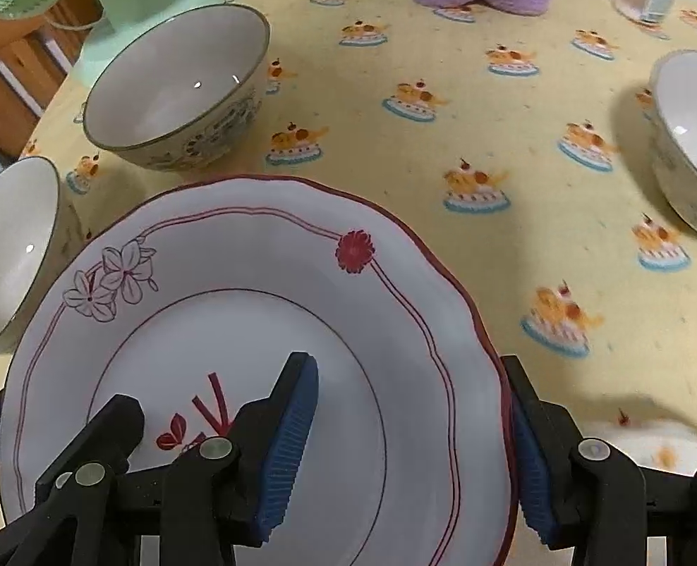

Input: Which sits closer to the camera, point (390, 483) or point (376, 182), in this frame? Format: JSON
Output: {"value": "point (390, 483)"}
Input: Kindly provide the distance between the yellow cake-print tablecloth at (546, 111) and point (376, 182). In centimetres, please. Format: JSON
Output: {"value_cm": 12.3}
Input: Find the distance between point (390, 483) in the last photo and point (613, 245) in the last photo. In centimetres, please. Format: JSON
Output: {"value_cm": 18.2}
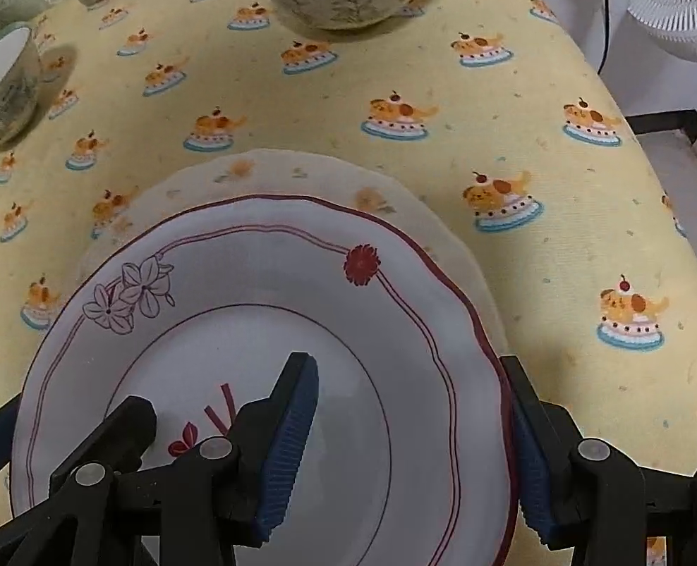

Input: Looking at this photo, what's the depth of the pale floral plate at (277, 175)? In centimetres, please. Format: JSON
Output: {"value_cm": 18.0}
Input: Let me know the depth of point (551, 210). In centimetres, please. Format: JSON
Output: {"value_cm": 20.1}
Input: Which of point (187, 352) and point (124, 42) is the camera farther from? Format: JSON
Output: {"value": "point (124, 42)"}
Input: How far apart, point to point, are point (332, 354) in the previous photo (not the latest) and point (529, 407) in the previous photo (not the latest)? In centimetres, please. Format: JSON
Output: {"value_cm": 6.4}
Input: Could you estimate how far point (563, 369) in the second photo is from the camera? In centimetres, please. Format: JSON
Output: {"value_cm": 17.6}
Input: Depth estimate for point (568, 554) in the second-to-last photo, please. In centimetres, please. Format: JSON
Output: {"value_cm": 14.8}
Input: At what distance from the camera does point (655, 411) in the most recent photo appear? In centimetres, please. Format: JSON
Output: {"value_cm": 15.9}
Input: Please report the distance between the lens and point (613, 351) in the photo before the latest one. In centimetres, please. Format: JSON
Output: {"value_cm": 18.7}
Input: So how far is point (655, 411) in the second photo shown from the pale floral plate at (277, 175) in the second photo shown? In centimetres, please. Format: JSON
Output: {"value_cm": 20.4}
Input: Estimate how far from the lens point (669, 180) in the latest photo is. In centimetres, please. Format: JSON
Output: {"value_cm": 92.4}
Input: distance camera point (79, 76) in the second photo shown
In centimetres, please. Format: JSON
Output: {"value_cm": 31.4}
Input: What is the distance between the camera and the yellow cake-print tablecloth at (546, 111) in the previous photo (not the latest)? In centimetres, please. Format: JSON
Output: {"value_cm": 24.6}
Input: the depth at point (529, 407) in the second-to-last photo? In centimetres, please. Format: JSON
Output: {"value_cm": 8.8}
